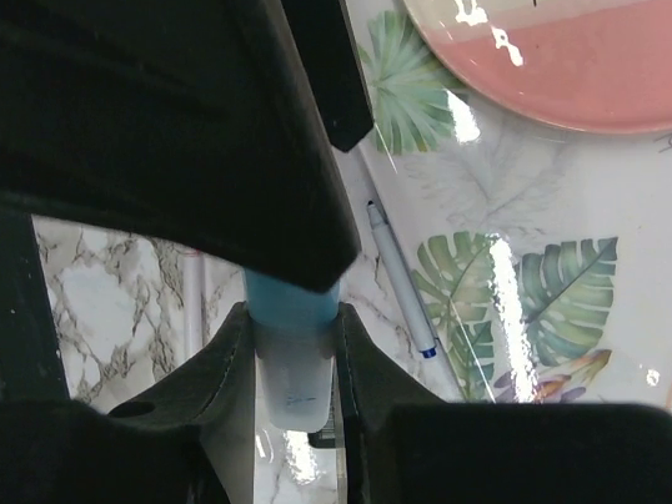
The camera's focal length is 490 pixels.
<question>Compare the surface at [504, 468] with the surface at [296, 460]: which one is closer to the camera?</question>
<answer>The surface at [504, 468], by the look of it.</answer>
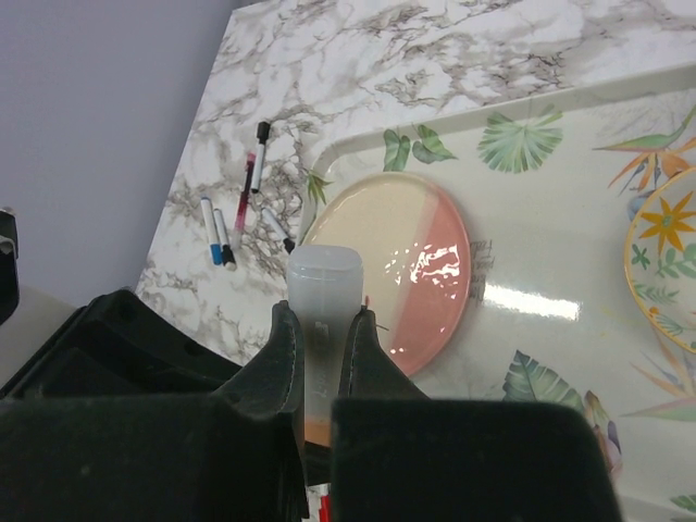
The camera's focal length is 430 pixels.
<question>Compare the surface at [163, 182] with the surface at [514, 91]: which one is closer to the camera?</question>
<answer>The surface at [514, 91], by the look of it.</answer>
